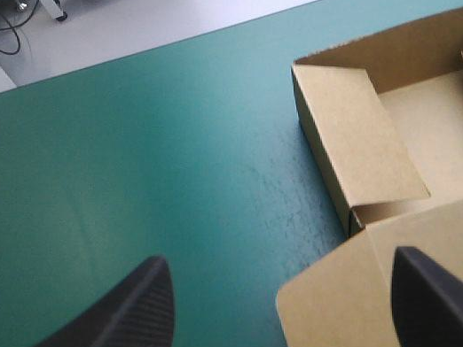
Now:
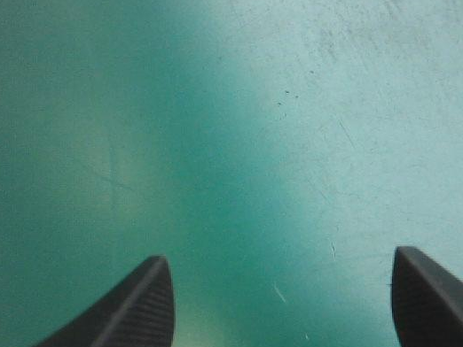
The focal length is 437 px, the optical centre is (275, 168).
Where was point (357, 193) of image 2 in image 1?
out of view
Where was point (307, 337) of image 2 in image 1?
out of view
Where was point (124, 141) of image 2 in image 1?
out of view
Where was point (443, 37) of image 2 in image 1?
hidden
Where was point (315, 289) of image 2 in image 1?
out of view
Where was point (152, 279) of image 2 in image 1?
on the gripper
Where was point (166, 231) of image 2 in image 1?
out of view
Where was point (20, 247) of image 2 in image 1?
out of view
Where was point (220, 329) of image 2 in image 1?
out of view
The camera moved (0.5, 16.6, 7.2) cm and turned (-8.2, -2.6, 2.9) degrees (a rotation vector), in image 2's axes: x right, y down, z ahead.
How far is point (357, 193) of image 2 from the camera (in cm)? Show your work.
Same point in image 1: out of view, so can't triangulate
Depth ≈ 35.7 cm
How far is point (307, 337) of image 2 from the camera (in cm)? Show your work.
Same point in image 1: out of view, so can't triangulate
Depth ≈ 32.9 cm
